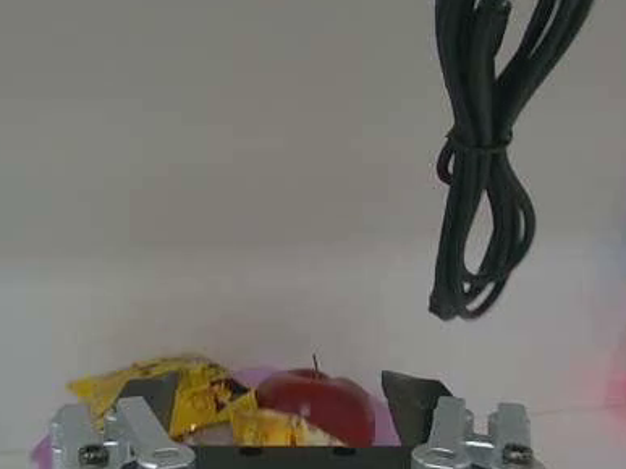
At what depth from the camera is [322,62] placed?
0.45m

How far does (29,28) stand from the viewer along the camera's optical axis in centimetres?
40.6

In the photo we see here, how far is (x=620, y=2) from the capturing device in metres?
0.48

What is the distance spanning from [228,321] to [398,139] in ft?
0.60

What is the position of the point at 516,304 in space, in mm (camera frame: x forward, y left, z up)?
(512, -158, -56)

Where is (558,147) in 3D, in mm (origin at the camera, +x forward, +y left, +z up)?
(489, -180, 64)

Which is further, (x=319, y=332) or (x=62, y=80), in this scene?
(x=319, y=332)

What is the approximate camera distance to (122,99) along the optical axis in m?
0.43

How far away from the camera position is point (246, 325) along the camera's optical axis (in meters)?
0.48

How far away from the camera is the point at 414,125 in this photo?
0.47 meters

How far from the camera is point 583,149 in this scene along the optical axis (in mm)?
494

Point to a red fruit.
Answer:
[311, 405]

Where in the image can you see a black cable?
[502, 96]

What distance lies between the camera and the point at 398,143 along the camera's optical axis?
0.47 meters

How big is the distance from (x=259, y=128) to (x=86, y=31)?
13.3 centimetres

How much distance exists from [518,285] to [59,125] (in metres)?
0.36

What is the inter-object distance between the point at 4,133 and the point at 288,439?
0.28 meters

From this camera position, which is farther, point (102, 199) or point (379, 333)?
point (379, 333)
